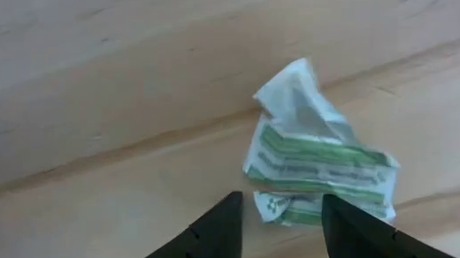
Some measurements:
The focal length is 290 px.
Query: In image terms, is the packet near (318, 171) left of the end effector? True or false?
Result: False.
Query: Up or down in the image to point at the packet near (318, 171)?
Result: Up.
